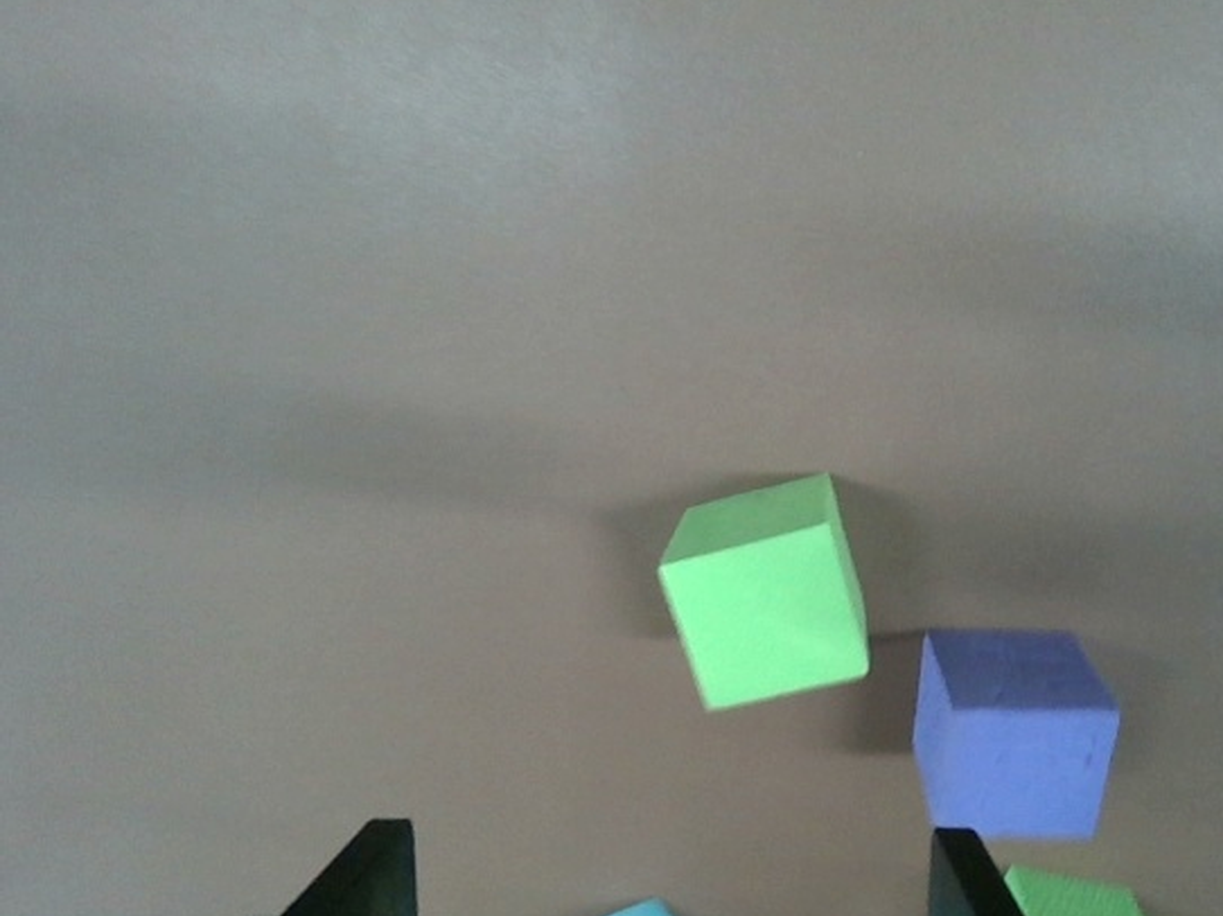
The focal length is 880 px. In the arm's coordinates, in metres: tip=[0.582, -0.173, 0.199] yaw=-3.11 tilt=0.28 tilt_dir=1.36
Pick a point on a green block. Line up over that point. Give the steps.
Green block: at (759, 580)
Where the gripper would land: (727, 566)
Offset right in the image ~ 0.011 m
Offset up in the image ~ -0.005 m
Image right, in the arm's axes = (cos(yaw), sin(yaw)) = (cos(-3.11), sin(-3.11)) = (-1.000, -0.032)
Image up, in the arm's axes = (-sin(yaw), cos(yaw)) = (0.032, -1.000)
Move = offset right * image right + offset up * image up = 0.011 * (-1.000, -0.032) + (-0.005) * (0.032, -1.000) = (-0.011, 0.005) m
New position = tip + move = (0.582, -0.173) + (-0.011, 0.005) = (0.571, -0.168) m
Distance to move = sqrt((-0.011)**2 + 0.005**2) = 0.012 m
Lined up before the move (within 0.02 m)? 0.012 < 0.02, so yes
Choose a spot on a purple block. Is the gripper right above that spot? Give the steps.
Purple block: at (1016, 727)
Where the gripper would land: (727, 566)
Offset right in the image ~ 0.105 m
Offset up in the image ~ -0.065 m
Image right, in the arm's axes = (cos(yaw), sin(yaw)) = (cos(-3.11), sin(-3.11)) = (-1.000, -0.032)
Image up, in the arm's axes = (-sin(yaw), cos(yaw)) = (0.032, -1.000)
Move = offset right * image right + offset up * image up = 0.105 * (-1.000, -0.032) + (-0.065) * (0.032, -1.000) = (-0.107, 0.062) m
New position = tip + move = (0.582, -0.173) + (-0.107, 0.062) = (0.475, -0.111) m
Distance to move = sqrt((-0.107)**2 + 0.062**2) = 0.124 m
Lined up (within 0.02 m)? 0.124 >= 0.02, so no
